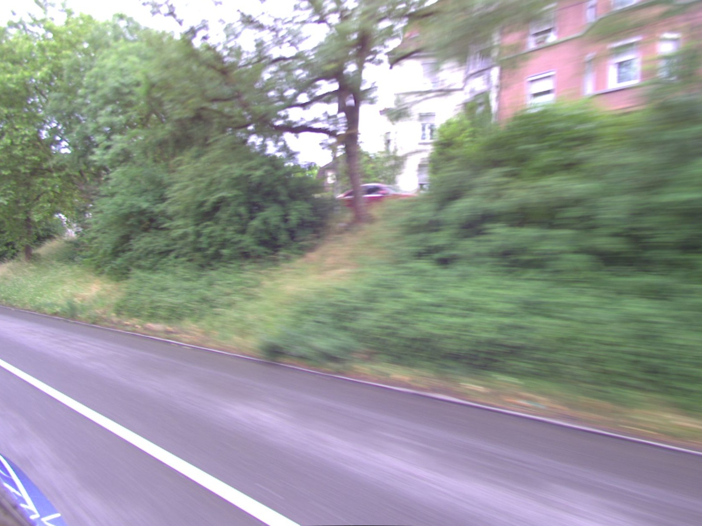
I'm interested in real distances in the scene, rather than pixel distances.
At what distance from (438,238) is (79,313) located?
523 inches

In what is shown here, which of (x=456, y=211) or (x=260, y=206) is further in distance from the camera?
(x=260, y=206)

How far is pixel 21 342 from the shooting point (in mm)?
9967

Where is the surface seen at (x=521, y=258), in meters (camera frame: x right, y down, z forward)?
(2.70, -0.06, 6.86)

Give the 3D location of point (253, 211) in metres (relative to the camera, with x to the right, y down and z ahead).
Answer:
(-2.94, -1.52, 13.34)

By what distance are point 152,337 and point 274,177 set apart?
17.3 ft

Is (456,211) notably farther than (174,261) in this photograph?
No

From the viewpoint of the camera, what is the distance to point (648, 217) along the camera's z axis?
5549 mm

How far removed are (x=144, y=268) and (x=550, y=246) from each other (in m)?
14.0

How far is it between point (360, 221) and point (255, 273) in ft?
10.9

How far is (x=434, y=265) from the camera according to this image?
753 cm

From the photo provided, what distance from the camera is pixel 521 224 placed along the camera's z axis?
7.31m

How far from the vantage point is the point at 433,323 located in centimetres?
623

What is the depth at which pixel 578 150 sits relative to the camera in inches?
286

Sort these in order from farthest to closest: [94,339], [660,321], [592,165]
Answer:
[94,339] > [592,165] > [660,321]

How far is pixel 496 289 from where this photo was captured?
6.24 metres

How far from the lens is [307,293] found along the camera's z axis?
10.1m

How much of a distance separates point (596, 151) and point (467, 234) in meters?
2.48

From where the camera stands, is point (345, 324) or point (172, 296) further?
point (172, 296)

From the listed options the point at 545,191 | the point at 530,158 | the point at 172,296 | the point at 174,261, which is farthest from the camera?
the point at 174,261

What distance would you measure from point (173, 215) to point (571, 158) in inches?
480

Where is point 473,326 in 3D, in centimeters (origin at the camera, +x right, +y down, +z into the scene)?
(161, 81, 572)

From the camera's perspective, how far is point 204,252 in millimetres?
13373
